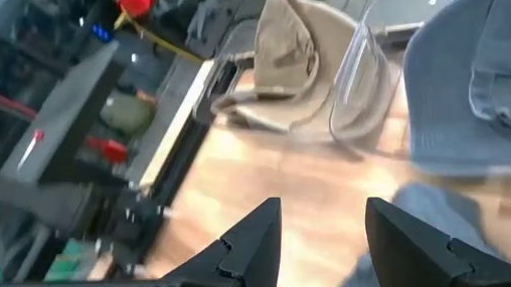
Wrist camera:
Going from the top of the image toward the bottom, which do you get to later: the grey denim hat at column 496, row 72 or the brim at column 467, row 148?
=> The brim
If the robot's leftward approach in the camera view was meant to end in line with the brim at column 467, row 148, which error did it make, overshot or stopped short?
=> Overshot
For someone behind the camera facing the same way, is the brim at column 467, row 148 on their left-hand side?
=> No
